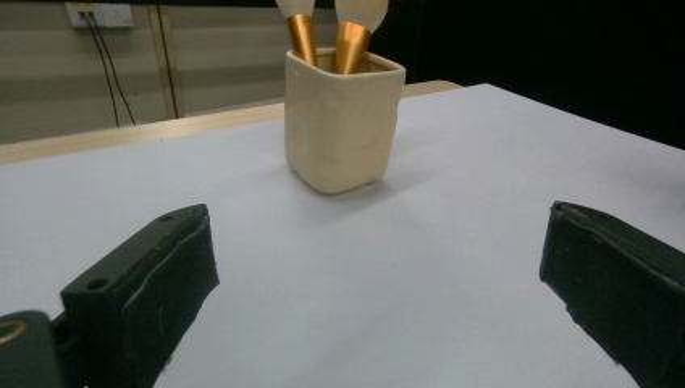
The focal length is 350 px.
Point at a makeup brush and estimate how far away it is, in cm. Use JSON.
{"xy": [351, 49], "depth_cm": 30.6}
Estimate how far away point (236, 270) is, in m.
0.234
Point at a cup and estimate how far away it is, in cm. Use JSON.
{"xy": [341, 107], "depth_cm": 26.2}
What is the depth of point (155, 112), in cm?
135.0
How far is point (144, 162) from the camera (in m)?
0.331
